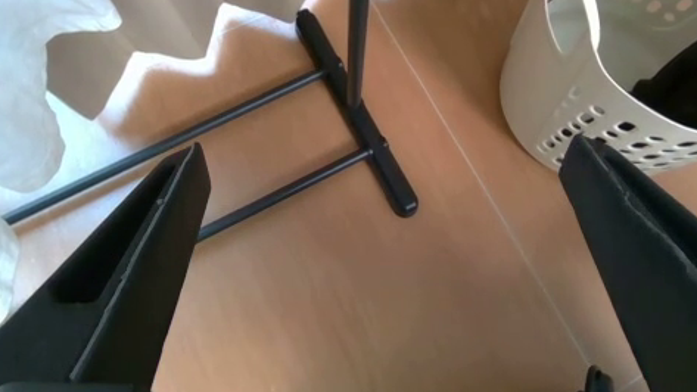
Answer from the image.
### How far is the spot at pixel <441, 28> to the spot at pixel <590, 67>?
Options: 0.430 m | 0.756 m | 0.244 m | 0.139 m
0.430 m

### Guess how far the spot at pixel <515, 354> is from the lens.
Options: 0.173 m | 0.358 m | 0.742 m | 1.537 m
0.742 m

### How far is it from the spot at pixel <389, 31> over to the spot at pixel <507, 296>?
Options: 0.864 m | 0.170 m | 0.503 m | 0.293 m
0.503 m

